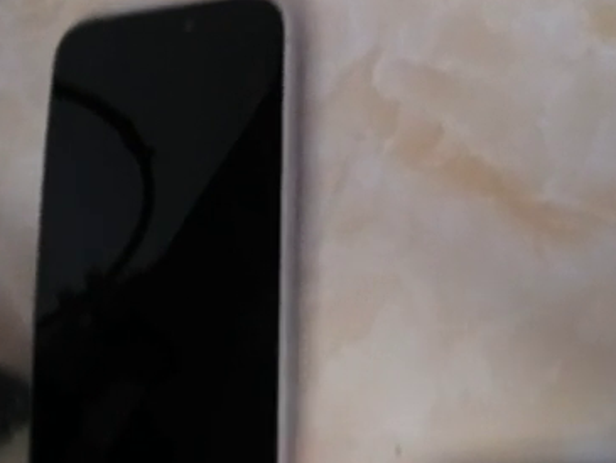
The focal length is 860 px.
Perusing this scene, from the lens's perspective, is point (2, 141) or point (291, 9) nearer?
point (291, 9)

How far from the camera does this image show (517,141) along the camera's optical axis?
201 millimetres

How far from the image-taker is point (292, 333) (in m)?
0.208

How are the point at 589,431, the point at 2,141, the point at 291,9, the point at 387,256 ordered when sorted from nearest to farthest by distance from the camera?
the point at 589,431 < the point at 387,256 < the point at 291,9 < the point at 2,141

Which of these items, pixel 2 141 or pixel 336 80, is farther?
pixel 2 141

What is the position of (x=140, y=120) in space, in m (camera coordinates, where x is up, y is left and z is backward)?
(0.029, 0.044, -0.224)

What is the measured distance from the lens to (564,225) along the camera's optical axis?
194 mm

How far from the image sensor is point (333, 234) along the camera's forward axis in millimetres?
210

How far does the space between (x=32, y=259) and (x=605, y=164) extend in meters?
0.154

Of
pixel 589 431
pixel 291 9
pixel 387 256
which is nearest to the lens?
pixel 589 431

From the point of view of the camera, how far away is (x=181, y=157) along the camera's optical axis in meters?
0.217

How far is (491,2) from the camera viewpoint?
210mm

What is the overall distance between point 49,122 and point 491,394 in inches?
5.45

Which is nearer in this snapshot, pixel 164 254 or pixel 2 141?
pixel 164 254

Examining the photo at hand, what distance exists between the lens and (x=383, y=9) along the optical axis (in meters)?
0.219

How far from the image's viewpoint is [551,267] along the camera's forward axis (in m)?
0.193

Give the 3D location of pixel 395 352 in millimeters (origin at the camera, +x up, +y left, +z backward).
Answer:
(-28, -21, -200)

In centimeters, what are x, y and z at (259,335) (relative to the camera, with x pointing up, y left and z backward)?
(-2.4, 1.2, -20.2)

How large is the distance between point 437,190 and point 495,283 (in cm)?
2.6

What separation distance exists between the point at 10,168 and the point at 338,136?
9.9 centimetres

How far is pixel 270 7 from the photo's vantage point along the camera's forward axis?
0.217 m

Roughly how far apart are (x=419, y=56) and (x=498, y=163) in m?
0.035

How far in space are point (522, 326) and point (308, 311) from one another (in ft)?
0.169
